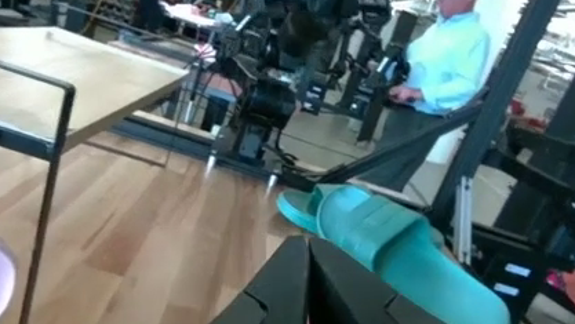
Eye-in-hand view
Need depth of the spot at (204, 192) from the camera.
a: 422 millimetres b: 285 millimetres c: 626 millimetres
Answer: c
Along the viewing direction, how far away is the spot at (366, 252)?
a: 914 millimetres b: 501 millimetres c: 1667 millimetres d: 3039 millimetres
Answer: b
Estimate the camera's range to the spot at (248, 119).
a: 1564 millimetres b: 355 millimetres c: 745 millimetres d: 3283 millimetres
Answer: c
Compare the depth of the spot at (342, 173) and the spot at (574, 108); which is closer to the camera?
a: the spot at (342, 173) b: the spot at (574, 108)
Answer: a
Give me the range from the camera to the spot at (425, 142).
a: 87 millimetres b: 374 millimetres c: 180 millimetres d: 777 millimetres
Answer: d
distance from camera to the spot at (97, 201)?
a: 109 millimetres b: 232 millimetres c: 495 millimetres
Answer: c
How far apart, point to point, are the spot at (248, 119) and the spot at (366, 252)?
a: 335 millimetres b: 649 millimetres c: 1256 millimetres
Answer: a
